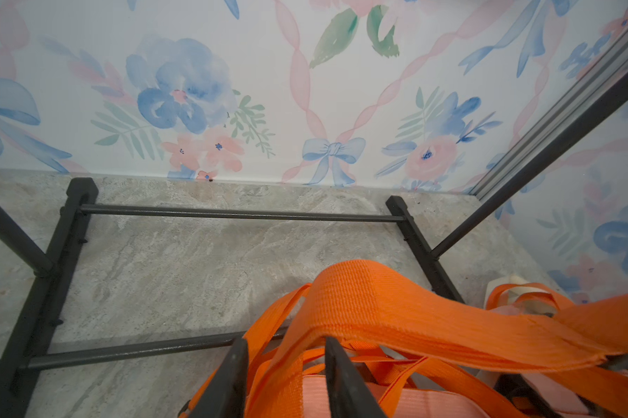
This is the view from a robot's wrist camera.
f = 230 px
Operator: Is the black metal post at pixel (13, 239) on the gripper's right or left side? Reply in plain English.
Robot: In the photo, the black metal post at pixel (13, 239) is found to the left of the gripper.
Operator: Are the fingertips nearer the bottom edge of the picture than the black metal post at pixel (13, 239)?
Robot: Yes.
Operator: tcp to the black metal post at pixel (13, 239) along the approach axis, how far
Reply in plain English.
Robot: The black metal post at pixel (13, 239) lies ahead of the gripper tips, along the gripper axis, by 12.5 cm.
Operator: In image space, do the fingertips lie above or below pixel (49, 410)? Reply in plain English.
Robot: In the 2D image, the fingertips are above pixel (49, 410).
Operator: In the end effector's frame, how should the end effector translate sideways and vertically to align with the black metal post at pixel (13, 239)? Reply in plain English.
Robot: Aligning the claw with the black metal post at pixel (13, 239) in the gripper frame takes 25.9 cm left and 3.2 cm down.
